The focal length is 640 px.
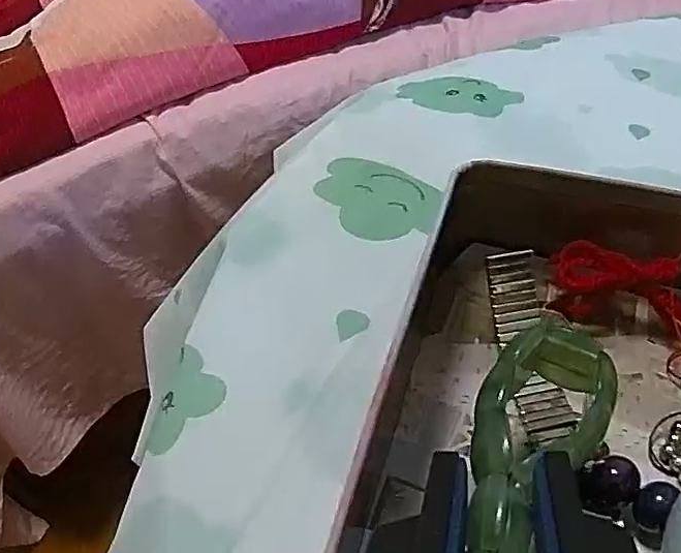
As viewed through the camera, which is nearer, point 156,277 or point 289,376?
point 289,376

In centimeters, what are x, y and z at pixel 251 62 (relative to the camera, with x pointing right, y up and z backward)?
(-10.9, 24.0, -69.2)

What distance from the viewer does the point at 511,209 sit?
20.9 centimetres

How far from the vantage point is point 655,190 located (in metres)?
0.184

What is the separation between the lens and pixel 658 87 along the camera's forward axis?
0.316 m

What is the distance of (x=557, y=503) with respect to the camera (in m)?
0.093

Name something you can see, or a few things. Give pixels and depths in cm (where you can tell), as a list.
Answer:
- green bead bracelet [534,410]
- red cord [615,273]
- open metal tin [651,194]: 18.5 cm
- worktop [302,340]: 20.8 cm
- metal watch band [520,287]

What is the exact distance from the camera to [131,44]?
2.122 ft

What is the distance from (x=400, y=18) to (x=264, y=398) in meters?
0.669

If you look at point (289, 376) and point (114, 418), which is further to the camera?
point (114, 418)

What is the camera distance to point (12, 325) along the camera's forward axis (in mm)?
650

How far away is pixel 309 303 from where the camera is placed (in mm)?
219

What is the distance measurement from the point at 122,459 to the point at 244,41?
0.624 m

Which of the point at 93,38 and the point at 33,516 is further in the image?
the point at 33,516

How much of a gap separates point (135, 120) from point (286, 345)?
0.534 meters

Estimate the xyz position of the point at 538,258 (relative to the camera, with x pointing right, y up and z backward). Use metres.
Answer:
(0.069, 0.006, -0.216)

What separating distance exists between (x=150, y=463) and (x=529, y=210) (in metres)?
0.149

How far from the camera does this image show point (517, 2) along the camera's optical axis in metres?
0.804
